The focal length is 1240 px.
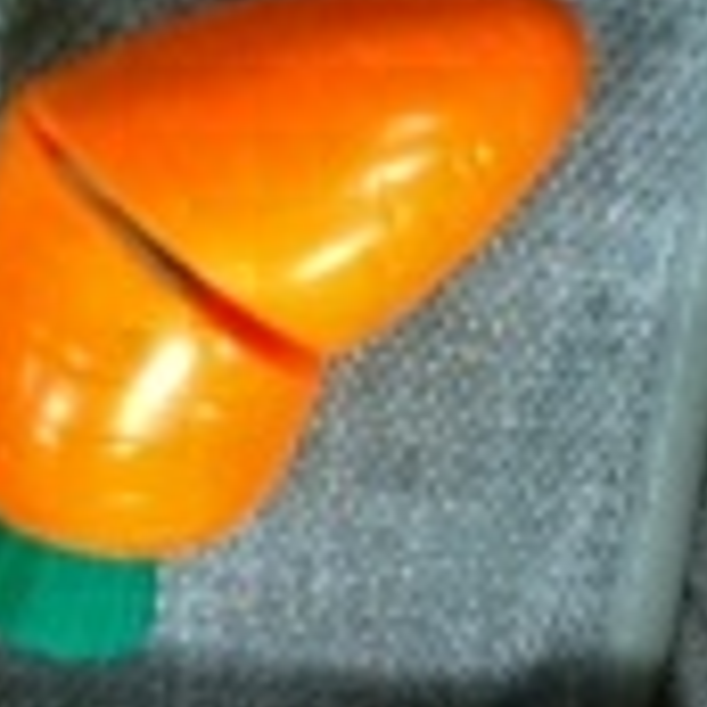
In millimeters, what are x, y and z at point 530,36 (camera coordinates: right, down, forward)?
(15, -27, 106)

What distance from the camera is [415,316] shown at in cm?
13.5

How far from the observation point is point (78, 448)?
0.343 ft

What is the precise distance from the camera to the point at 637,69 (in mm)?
128

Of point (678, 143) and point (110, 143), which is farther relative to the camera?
point (678, 143)

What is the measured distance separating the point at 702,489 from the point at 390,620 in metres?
0.040

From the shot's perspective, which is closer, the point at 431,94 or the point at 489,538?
the point at 431,94

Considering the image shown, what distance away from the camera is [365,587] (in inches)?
5.65

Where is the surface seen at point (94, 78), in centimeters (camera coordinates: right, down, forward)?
(-2.1, -2.3, 10.5)

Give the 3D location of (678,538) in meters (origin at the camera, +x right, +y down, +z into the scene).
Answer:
(0.039, 0.022, 0.146)

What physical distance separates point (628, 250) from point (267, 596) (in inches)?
2.22

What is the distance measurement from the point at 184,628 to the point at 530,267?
0.057 m

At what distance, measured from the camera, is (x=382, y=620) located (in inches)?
5.70

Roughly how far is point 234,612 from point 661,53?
7.7 centimetres

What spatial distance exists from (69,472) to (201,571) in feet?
0.131

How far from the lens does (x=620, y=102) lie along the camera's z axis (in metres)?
0.129

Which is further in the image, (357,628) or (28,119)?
(357,628)

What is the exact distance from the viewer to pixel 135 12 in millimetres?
125

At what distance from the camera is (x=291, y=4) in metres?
0.107

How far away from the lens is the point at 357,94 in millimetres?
101

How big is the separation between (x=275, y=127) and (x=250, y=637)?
67 millimetres
